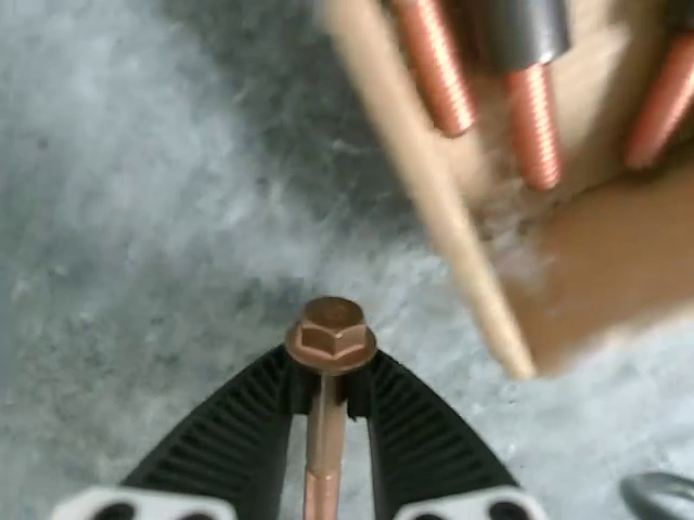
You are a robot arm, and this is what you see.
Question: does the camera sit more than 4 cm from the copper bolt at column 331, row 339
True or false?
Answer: True

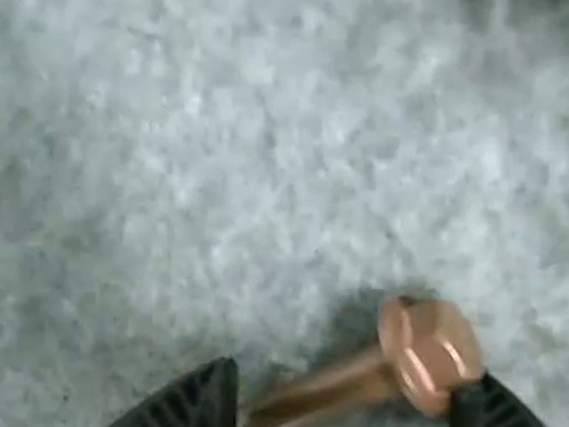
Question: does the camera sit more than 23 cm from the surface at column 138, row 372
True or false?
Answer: False

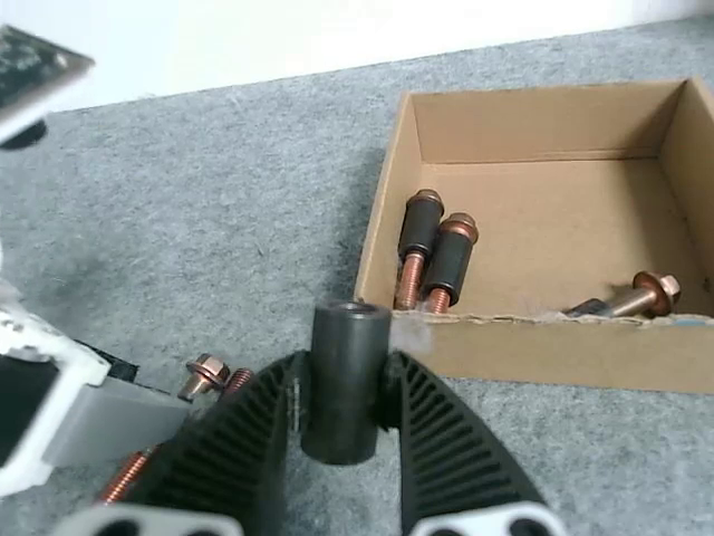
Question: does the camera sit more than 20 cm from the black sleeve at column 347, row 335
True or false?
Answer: False

